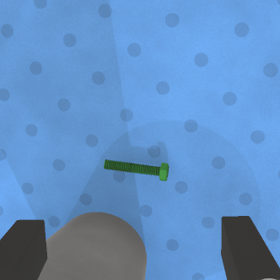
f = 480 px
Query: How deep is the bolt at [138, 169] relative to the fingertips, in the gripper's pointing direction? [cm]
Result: 13 centimetres.
